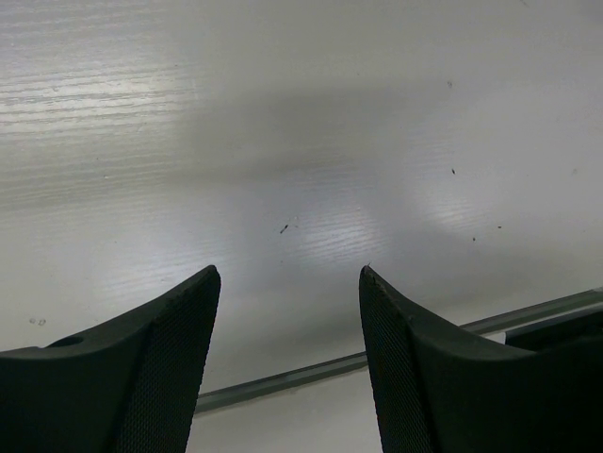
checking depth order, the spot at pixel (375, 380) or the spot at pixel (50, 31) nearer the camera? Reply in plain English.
The spot at pixel (375, 380) is in front.
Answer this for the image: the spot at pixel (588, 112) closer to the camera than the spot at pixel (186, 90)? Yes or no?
no
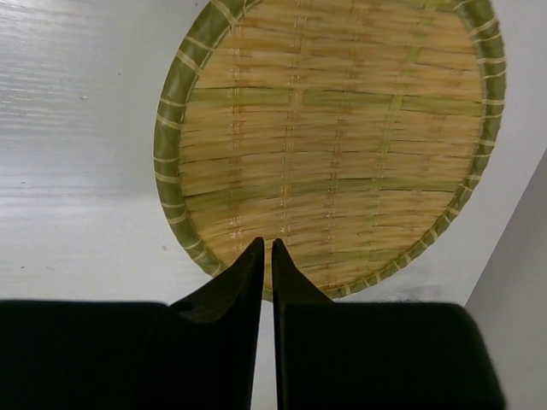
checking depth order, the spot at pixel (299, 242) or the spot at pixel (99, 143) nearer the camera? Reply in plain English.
The spot at pixel (99, 143) is in front.
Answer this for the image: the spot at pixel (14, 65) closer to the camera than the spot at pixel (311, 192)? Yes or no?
yes
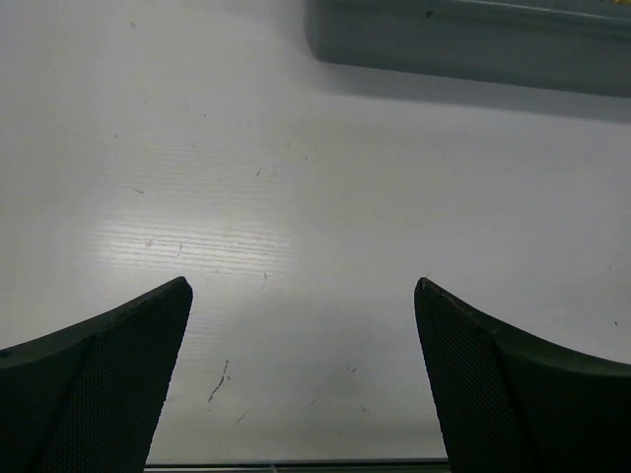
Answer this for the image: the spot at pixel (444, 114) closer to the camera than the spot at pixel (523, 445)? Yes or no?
no
